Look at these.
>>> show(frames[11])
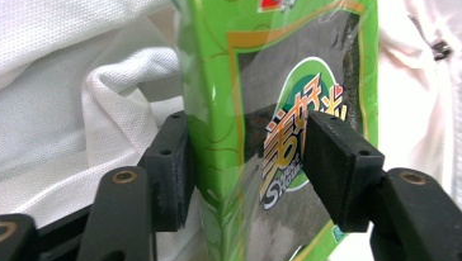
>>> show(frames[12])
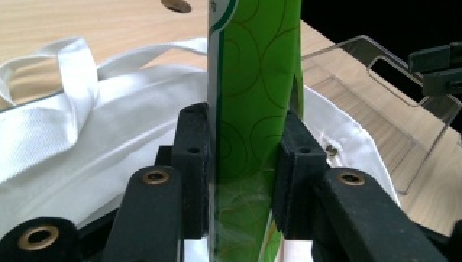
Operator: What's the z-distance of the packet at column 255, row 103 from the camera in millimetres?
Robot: 83 millimeters
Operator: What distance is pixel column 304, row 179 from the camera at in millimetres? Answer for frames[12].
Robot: 84 millimeters
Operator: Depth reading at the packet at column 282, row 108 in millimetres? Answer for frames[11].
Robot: 85 millimeters
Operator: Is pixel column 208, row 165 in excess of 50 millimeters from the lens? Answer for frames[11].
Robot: Yep
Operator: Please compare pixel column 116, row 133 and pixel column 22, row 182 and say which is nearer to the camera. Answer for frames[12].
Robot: Pixel column 22, row 182
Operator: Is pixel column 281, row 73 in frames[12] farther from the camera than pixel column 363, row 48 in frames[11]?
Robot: Nope
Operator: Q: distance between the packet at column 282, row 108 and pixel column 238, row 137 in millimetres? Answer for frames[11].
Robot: 20 millimeters
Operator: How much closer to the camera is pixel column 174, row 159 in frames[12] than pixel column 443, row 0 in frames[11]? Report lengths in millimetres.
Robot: 55 millimeters
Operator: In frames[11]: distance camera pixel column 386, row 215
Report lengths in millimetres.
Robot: 66 millimeters
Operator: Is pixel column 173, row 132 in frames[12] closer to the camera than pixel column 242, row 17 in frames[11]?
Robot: Nope
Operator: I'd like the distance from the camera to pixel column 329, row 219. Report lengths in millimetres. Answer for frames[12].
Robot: 76 millimeters
